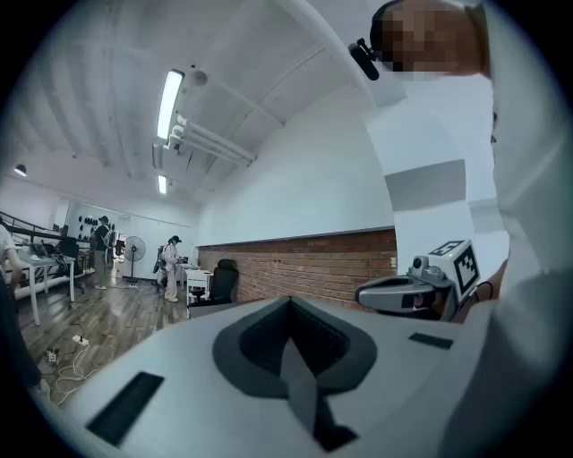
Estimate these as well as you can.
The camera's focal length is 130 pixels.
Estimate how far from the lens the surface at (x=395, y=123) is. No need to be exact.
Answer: approx. 50 centimeters
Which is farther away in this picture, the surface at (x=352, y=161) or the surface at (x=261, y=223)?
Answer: the surface at (x=261, y=223)
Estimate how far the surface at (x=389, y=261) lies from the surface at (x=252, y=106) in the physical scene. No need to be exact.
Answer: approx. 216 centimeters
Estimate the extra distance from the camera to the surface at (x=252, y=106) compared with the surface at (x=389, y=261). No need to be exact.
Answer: approx. 59 centimeters
